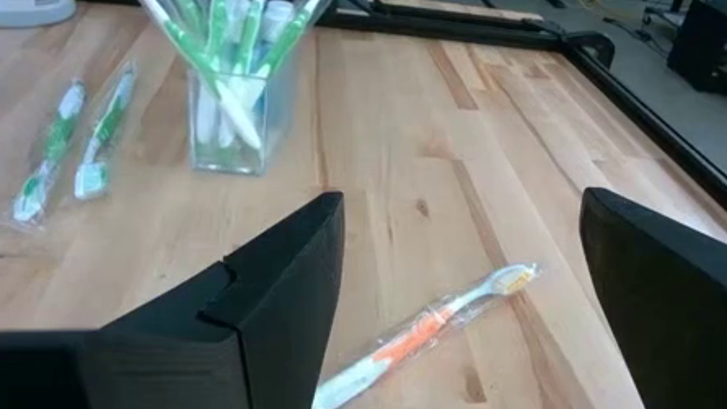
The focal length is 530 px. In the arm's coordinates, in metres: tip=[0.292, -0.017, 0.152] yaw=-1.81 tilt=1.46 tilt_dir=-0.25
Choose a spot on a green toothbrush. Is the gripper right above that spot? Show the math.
Green toothbrush: pixel (185, 0)
Going straight down, the gripper lands: below the image
Error right in the image ≈ -0.146 m
Error up in the image ≈ 0.215 m
Image right, in the arm's axes = (cos(yaw), sin(yaw)) = (cos(-1.81), sin(-1.81)) = (-0.237, -0.972)
Image up, in the arm's axes = (-sin(yaw), cos(yaw)) = (0.972, -0.237)
Move = error right × image right + error up × image up = -0.146 × (-0.237, -0.972) + 0.215 × (0.972, -0.237) = (0.244, 0.091) m
Target = tip + move = (0.292, -0.017) + (0.244, 0.091) = (0.536, 0.074) m
Length of the move = √(0.244² + 0.091²) = 0.260 m
Lined up (within 0.02 m)? 0.260 ≥ 0.02, so no
